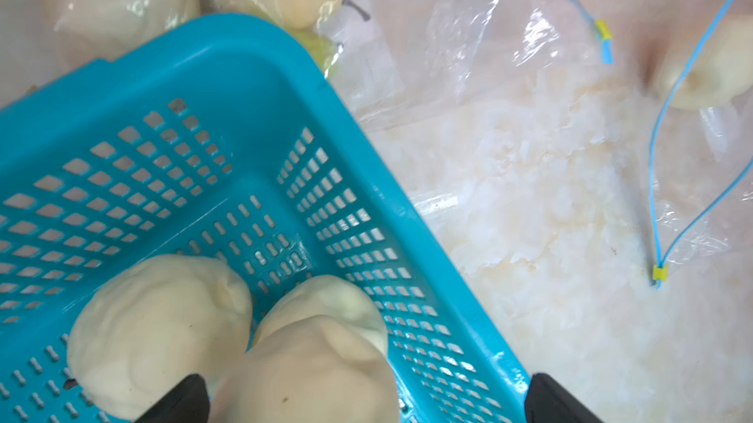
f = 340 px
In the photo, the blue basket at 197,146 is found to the left of the gripper.
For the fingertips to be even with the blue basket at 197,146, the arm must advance 0.10 metres.
